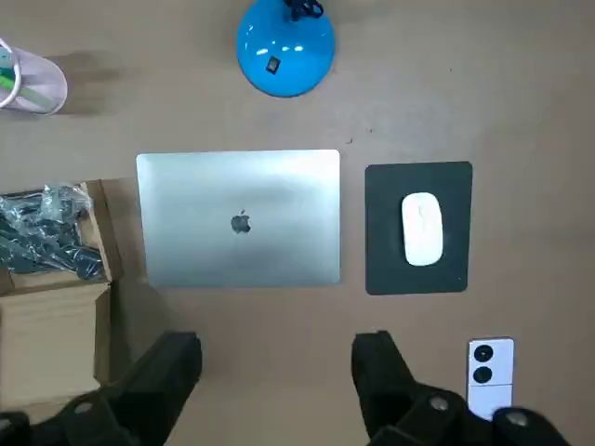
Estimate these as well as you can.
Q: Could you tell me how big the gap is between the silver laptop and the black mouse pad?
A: About 1.6in
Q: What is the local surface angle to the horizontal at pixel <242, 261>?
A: About 0 deg
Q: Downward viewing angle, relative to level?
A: About 80 deg
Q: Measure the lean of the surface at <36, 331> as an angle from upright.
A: About 65 deg
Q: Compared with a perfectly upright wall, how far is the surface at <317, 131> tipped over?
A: About 90 deg
